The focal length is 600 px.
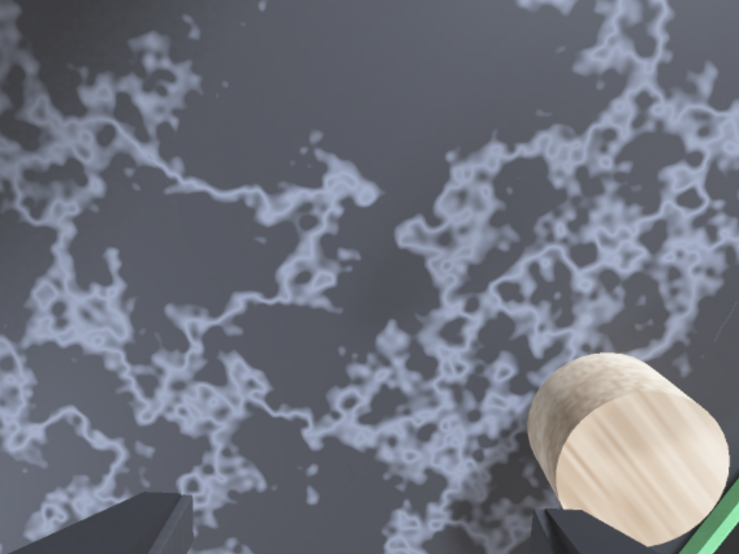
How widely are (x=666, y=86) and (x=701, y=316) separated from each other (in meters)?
0.058

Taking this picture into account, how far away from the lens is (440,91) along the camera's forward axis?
5.54 inches

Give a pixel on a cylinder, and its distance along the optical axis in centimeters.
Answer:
[627, 448], 13.2 centimeters

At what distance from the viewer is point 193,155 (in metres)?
0.144

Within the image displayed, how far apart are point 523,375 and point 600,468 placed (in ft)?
0.100

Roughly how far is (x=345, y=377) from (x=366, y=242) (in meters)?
0.036

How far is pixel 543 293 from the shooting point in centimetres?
15.1

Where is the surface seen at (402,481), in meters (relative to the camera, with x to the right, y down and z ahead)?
(0.009, 0.056, 0.162)

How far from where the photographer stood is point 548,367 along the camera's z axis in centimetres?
15.5

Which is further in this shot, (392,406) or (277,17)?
(392,406)

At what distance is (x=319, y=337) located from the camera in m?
0.153

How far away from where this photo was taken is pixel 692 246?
0.487 ft

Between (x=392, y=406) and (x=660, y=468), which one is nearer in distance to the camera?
(x=660, y=468)

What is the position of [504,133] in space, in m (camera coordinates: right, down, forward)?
(0.032, -0.034, 0.143)

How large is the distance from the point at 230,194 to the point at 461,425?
8.4cm

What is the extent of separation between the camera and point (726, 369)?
15.5 cm

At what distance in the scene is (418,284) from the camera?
0.150 meters
